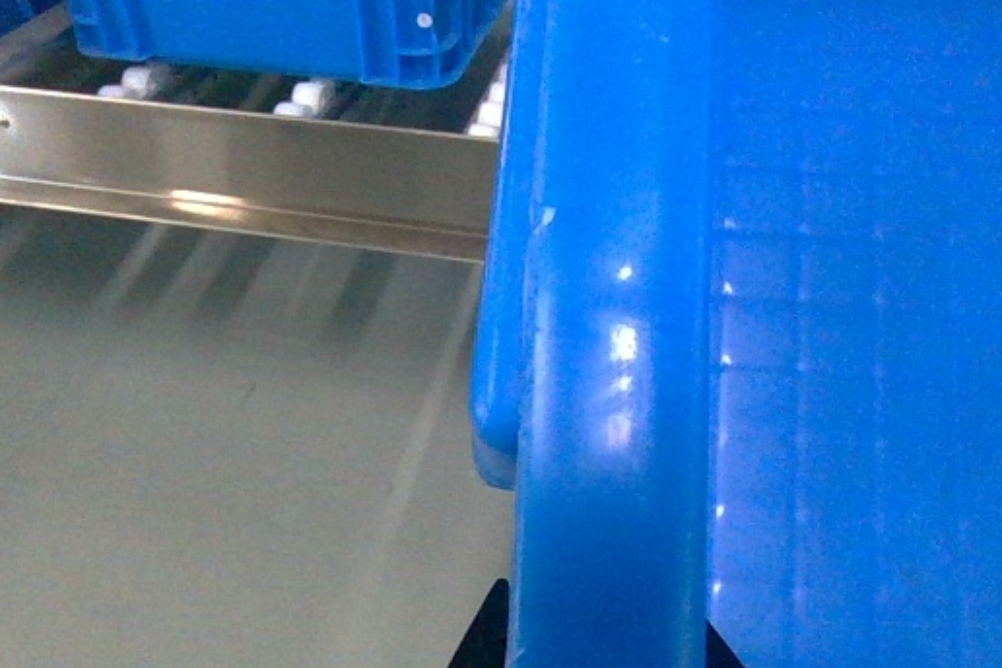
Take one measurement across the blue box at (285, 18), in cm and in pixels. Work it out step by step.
Physical span ≈ 34.9 cm
Edges: (74, 18), (494, 18)
Span in pixels = 494 - 74 = 420 px
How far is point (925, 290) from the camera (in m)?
0.232
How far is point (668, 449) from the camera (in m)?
0.066
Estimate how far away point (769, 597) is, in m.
0.212
